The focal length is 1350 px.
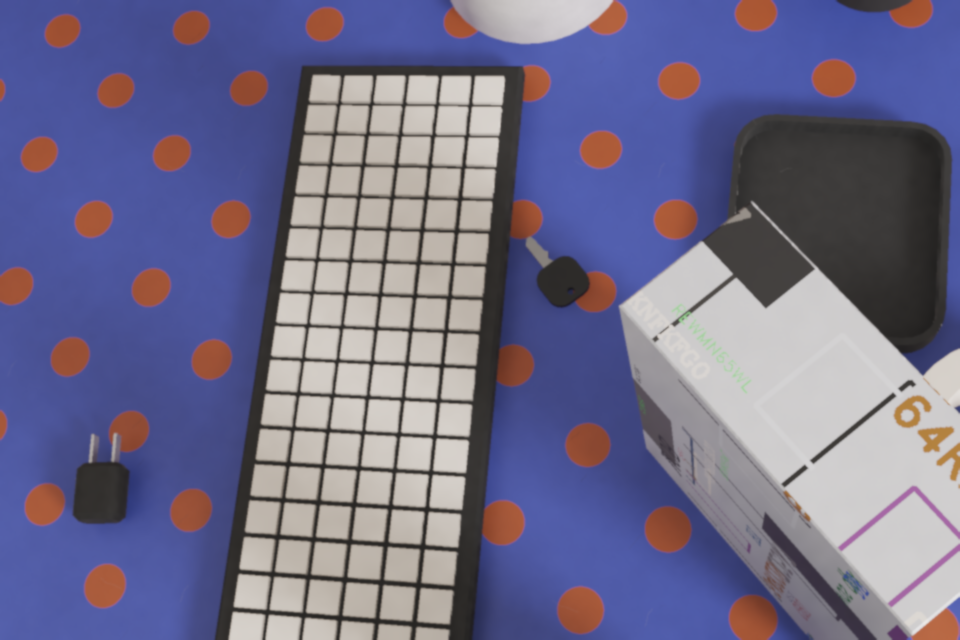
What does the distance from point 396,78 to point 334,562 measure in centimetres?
27.4

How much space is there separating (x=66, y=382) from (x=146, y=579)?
0.124 m

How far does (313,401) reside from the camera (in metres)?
0.709

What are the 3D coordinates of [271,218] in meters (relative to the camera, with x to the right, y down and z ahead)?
(-0.119, -0.058, 0.767)

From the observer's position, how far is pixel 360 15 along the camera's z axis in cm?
80.1

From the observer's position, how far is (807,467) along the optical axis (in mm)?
454

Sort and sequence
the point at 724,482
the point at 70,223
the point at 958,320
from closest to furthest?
the point at 724,482 → the point at 958,320 → the point at 70,223

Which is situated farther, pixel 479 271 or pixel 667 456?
pixel 479 271

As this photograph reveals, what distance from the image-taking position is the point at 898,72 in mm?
734

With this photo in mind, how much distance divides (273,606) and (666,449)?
214 mm

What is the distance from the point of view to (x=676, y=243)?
0.723 m

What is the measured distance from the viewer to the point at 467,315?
711 millimetres

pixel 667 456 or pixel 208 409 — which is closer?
pixel 667 456

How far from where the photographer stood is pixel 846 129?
719 mm

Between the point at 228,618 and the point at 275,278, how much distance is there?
0.602 feet

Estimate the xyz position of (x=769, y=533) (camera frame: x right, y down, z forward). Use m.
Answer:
(0.116, 0.085, 0.538)

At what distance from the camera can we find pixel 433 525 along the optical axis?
67.7 cm
